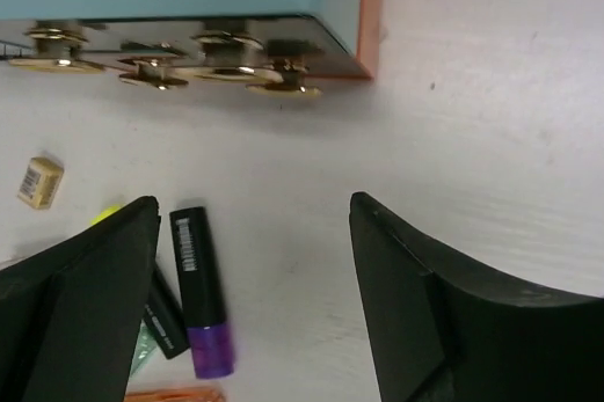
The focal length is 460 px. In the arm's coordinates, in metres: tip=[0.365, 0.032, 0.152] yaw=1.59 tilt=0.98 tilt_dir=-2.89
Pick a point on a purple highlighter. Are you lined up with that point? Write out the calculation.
Purple highlighter: at (204, 309)
Going straight down, the gripper lands at: (335, 190)
Error right in the image ≈ -0.080 m
Error up in the image ≈ -0.072 m
Image right, in the arm's axes = (cos(yaw), sin(yaw)) = (cos(1.59), sin(1.59)) = (-0.019, 1.000)
Image up, in the arm's axes = (-sin(yaw), cos(yaw)) = (-1.000, -0.019)
Move = error right · image right + error up · image up = -0.080 · (-0.019, 1.000) + (-0.072) · (-1.000, -0.019) = (0.074, -0.079) m
New position = tip + move = (0.365, 0.032) + (0.074, -0.079) = (0.439, -0.047) m
Length of the move = √(0.074² + (-0.079)²) = 0.108 m
Lined up (within 0.02 m)? 0.108 ≥ 0.02, so no
